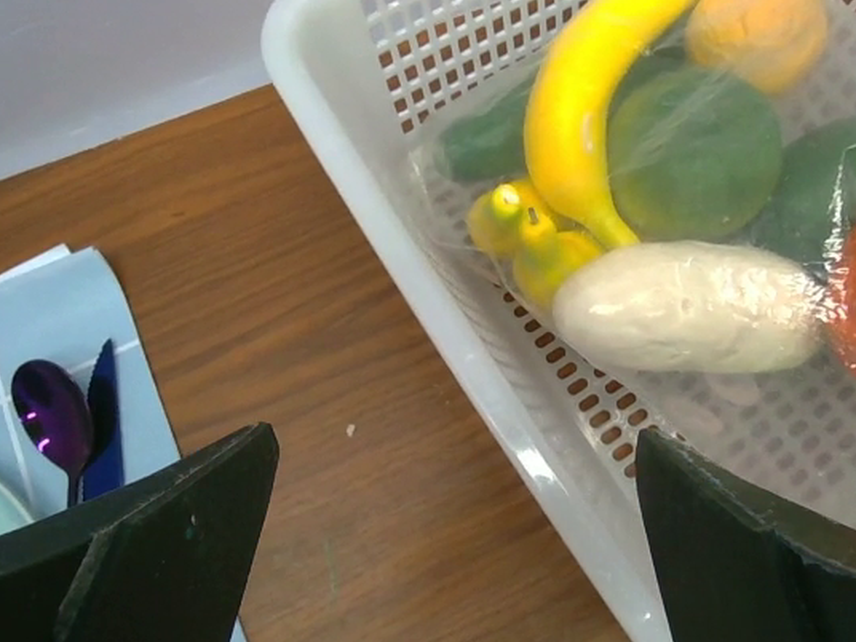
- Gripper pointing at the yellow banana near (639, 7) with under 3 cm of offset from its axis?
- nope
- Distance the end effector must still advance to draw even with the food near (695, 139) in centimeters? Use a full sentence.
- Depth-wise, along the approach, the food near (695, 139) lies in front of the fingers by 14.5 cm.
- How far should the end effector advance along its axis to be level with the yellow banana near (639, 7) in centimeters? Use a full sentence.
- Along where the gripper points, the separation between its tips and the yellow banana near (639, 7) is 20.0 cm.
